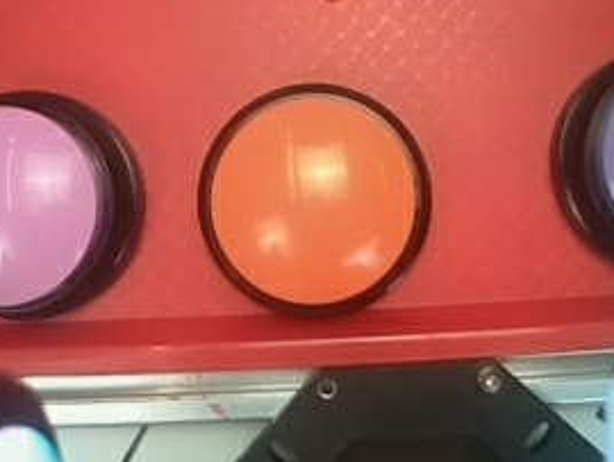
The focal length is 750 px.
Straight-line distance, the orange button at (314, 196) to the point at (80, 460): 5.7 inches.
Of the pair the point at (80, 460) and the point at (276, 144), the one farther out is the point at (80, 460).
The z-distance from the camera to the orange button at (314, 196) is 10.1 inches.
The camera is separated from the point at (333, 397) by 11.0 inches.
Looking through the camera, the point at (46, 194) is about 10.4 inches away.
